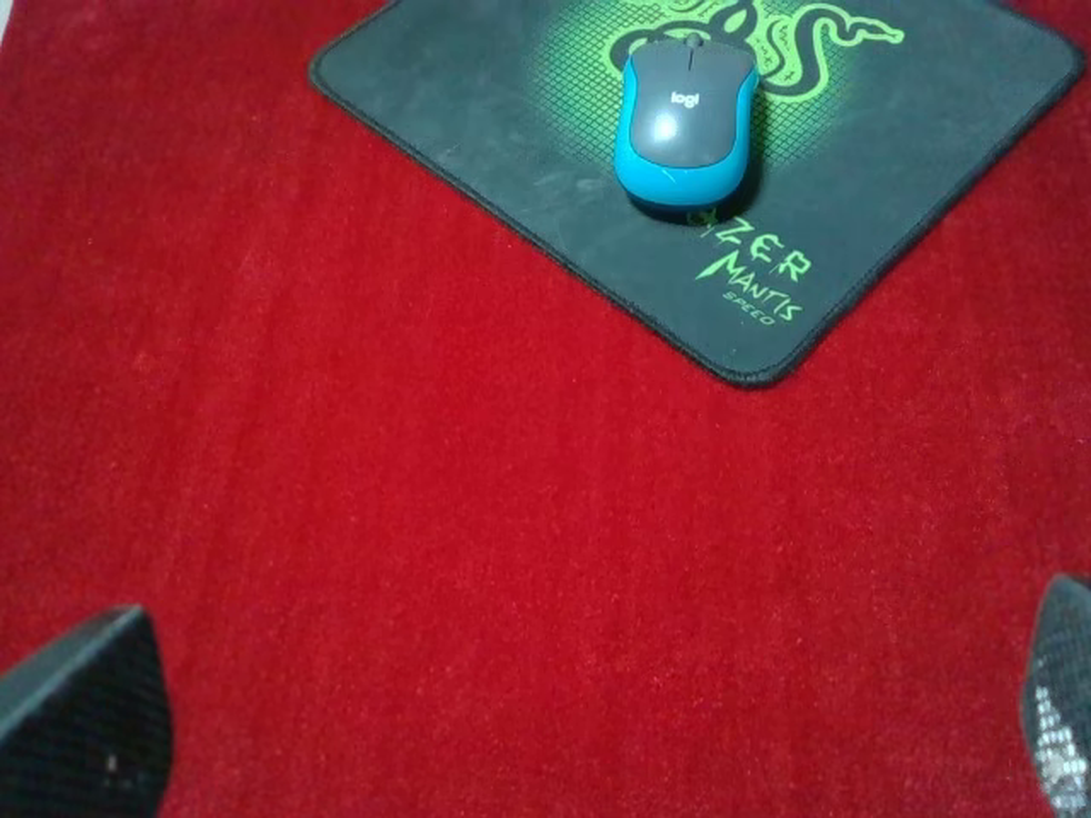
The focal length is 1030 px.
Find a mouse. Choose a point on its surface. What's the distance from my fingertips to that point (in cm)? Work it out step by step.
Where the fingertips would meet: pixel (583, 667), depth: about 12.4 cm
Mouse: pixel (686, 120), depth: about 41.7 cm
Forward = object depth - fingertip depth = 41.7 - 12.4 = 29.3 cm
Right of the fingertips: about 4.9 cm
Down from the fingertips: about -14.9 cm
Straight-line distance = sqrt(forward^2 + right^2 + down^2) = sqrt(29.3^2 + 4.9^2 + (-14.9)^2) = 33.2 cm
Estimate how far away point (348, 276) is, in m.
0.431
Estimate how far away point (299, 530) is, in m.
0.374
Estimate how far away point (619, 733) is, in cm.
33.5
